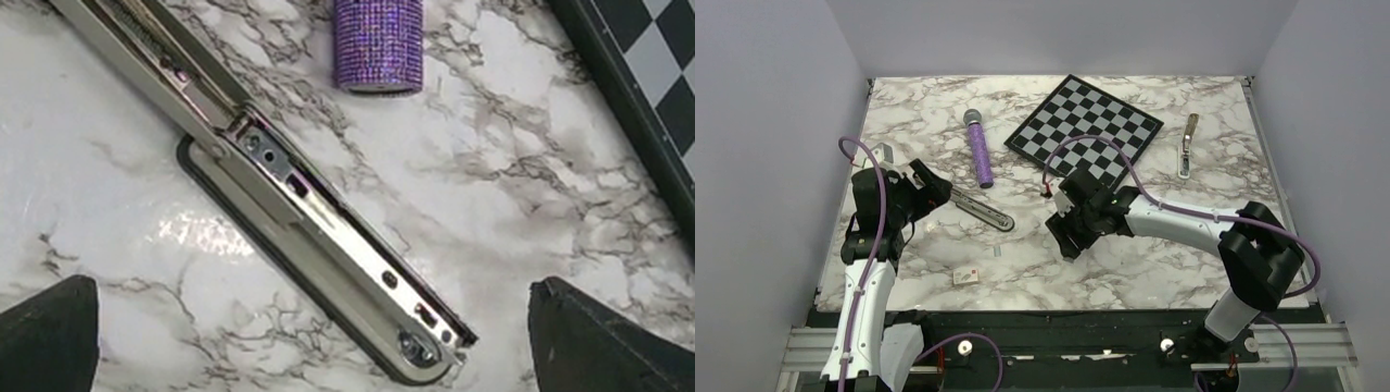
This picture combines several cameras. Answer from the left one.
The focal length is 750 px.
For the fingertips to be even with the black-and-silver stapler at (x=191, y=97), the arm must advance 0.122 metres.
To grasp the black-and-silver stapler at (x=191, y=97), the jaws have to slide left.
